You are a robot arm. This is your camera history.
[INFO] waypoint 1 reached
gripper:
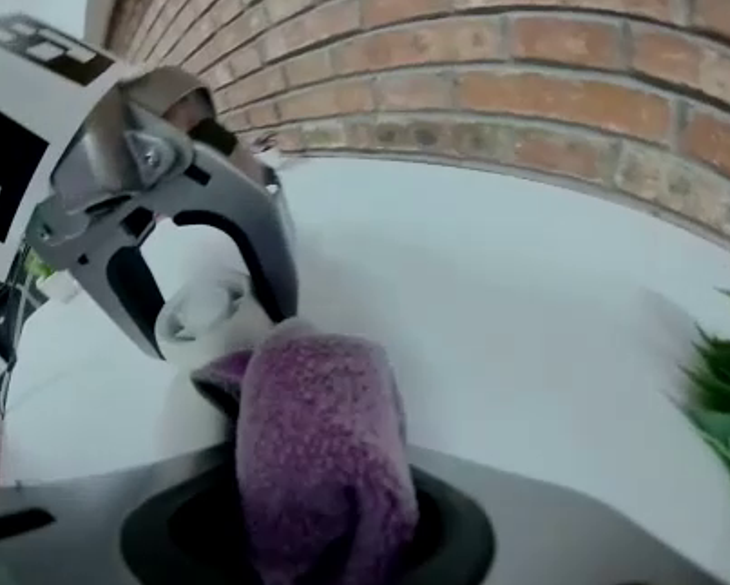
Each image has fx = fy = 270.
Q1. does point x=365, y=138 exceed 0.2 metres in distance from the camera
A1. yep

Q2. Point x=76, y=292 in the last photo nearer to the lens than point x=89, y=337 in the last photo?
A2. nope

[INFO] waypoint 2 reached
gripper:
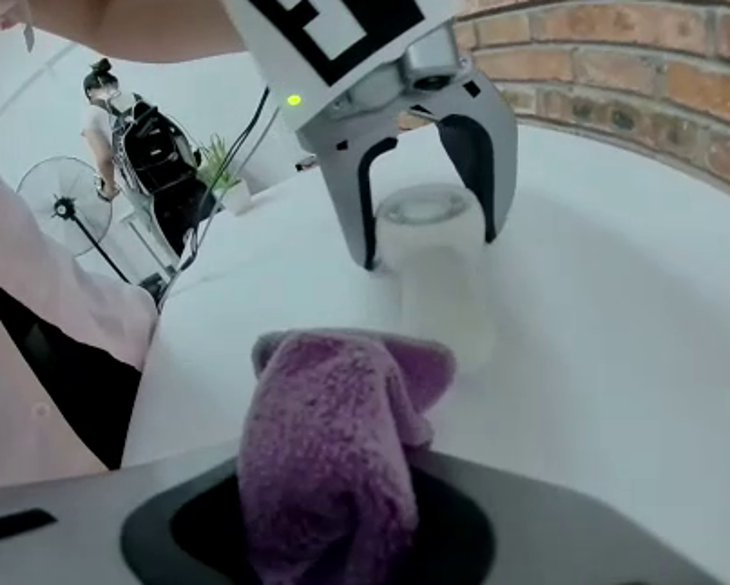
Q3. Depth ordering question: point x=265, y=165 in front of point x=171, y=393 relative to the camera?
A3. nope

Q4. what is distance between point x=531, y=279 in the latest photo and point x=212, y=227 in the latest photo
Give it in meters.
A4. 0.44 metres

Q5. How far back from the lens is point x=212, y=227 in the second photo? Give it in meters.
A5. 0.40 metres

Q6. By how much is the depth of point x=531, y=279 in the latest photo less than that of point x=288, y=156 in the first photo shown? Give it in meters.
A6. 0.37 metres

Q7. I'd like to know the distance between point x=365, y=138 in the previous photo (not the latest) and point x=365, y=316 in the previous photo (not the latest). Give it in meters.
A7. 0.35 metres

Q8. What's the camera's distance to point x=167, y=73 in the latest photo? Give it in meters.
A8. 1.33 metres

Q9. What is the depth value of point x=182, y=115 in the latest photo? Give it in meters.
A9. 1.52 metres

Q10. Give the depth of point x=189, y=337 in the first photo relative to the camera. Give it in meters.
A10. 0.13 metres

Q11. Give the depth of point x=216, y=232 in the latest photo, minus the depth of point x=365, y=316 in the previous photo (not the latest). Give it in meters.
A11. 0.20 metres

